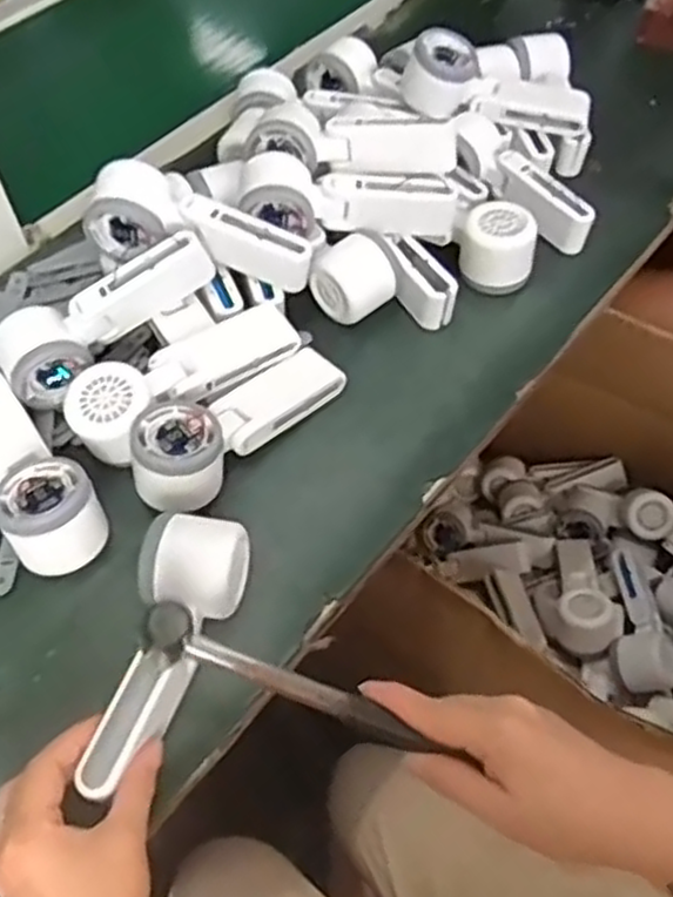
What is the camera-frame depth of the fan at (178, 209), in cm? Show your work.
Edge pixels: (89, 202), (309, 272)
Physical size parallel to the image plane ≈ 17.1 cm
Size in pixels = √((309 - 89)² + (272 - 202)²) = 231 px
Focal length ≈ 830 px
Distance = focal length × physical size / size in pixels = 830 × 17.1 / 231 = 61.4 cm
